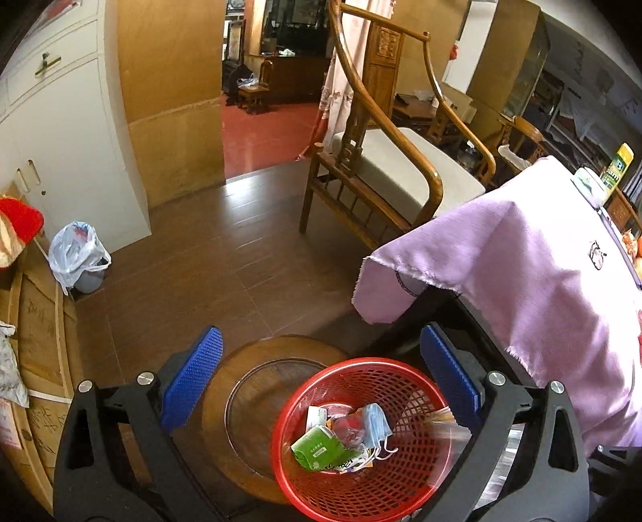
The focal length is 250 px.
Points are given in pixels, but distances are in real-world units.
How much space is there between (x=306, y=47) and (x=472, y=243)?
363.7 centimetres

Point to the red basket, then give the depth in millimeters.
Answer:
[417, 386], 256 millimeters

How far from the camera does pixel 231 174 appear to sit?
1549 millimetres

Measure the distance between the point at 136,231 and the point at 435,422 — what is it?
1242 millimetres

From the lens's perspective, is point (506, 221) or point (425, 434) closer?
point (506, 221)

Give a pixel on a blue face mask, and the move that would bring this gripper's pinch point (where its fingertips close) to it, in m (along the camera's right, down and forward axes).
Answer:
[375,422], offset (0.082, 0.218, 0.180)

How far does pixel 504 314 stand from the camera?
167mm

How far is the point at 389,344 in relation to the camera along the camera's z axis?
1.371 ft

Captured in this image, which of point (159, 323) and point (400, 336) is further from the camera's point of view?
point (159, 323)

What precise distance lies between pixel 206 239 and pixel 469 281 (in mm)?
1069

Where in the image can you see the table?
(554, 257)

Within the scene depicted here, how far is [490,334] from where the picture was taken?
202 millimetres

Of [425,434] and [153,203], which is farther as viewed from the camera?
[153,203]

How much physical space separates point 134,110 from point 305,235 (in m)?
1.08

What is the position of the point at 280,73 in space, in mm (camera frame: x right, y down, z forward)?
(-508, -2247, 2393)

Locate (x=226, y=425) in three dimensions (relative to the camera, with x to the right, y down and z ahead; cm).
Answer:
(-16.0, 28.2, 31.9)

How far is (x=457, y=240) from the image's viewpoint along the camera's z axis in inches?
7.40

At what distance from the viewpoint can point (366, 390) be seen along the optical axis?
0.31 meters

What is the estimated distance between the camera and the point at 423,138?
90.2cm

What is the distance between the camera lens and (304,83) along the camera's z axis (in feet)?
8.75

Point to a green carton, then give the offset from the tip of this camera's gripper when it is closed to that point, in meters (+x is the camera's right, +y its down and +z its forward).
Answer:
[319,446], offset (-0.003, 0.247, 0.159)
